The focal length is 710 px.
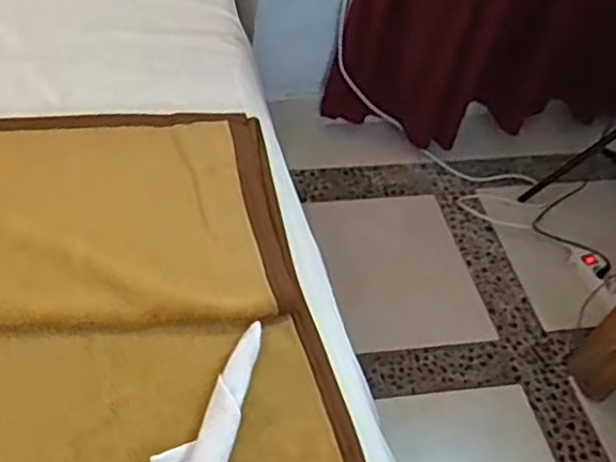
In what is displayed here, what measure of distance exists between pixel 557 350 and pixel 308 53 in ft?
2.736

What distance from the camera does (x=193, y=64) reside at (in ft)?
3.278

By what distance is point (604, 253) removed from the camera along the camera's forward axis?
1.661 m

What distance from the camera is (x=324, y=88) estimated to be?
1720 mm

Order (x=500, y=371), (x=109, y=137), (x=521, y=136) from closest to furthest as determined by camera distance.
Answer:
(x=109, y=137) → (x=500, y=371) → (x=521, y=136)

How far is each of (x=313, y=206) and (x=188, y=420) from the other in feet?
3.032

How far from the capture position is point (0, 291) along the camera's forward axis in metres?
0.703

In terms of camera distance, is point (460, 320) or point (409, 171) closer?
point (460, 320)

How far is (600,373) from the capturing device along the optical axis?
1390mm

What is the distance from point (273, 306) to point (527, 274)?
1.026 m

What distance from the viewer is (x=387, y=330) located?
1.537 m

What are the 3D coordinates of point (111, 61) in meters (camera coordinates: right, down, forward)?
(-0.274, -0.236, 0.980)

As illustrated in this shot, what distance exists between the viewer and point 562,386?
4.721 ft

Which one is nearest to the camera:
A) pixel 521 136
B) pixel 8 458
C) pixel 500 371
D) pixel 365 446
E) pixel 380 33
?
pixel 8 458

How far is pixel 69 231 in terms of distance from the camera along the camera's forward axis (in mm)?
760

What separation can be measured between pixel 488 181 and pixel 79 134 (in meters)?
1.201

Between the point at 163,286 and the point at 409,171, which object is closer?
the point at 163,286

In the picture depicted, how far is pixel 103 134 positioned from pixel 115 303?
9.49 inches

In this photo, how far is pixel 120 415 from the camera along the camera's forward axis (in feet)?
2.136

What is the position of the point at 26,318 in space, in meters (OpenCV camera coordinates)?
(-0.289, 0.089, 0.692)

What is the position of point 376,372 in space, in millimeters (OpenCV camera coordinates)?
(130, 277, 1392)

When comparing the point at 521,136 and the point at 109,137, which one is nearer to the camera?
the point at 109,137

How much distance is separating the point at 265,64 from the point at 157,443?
119.4cm
